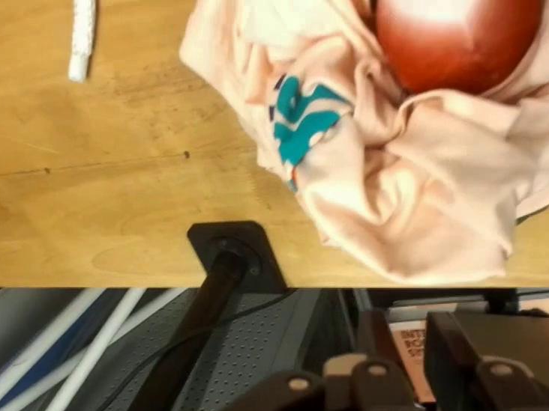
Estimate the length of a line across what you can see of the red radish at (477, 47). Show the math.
Real span ≈ 7.2 cm
Edges: (381, 47), (530, 47)
Apparent span = 530 - 381 = 149 px
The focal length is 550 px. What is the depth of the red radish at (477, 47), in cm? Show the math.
Depth = focal length × real span / apparent span = 550 × 7.2 / 149 = 26.6 cm
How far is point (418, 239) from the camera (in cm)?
28.7
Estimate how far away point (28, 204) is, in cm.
54.6
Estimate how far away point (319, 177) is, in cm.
28.7
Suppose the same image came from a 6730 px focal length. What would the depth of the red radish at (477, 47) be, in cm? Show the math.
Depth = focal length × real span / apparent span = 6730 × 7.2 / 149 = 325.2 cm
